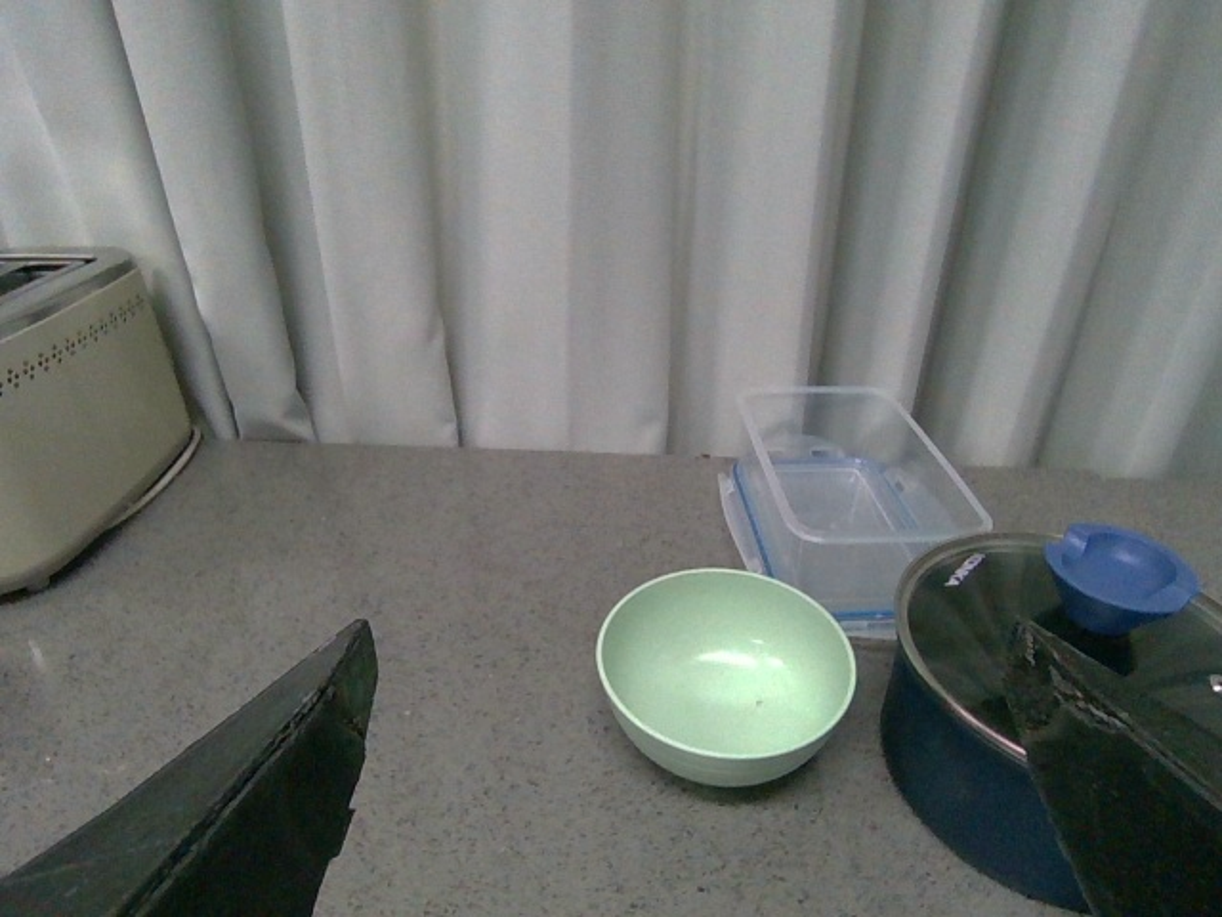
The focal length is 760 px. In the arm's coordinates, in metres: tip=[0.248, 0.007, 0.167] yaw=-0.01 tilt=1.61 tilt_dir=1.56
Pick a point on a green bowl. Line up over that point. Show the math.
Green bowl: at (724, 675)
Spot straight below the gripper: below the picture
Error right in the picture ≈ 0.050 m
Error up in the picture ≈ 0.257 m
Picture right, in the arm's axes = (cos(yaw), sin(yaw)) = (cos(-0.01), sin(-0.01)) = (1.000, -0.010)
Picture up, in the arm's axes = (-sin(yaw), cos(yaw)) = (0.010, 1.000)
Move = error right * picture right + error up * picture up = 0.050 * (1.000, -0.010) + 0.257 * (0.010, 1.000) = (0.053, 0.257) m
New position = tip + move = (0.248, 0.007) + (0.053, 0.257) = (0.301, 0.264) m
Length of the move = sqrt(0.053^2 + 0.257^2) = 0.262 m
Already lined up (within 0.02 m)? 0.262 >= 0.02, so no
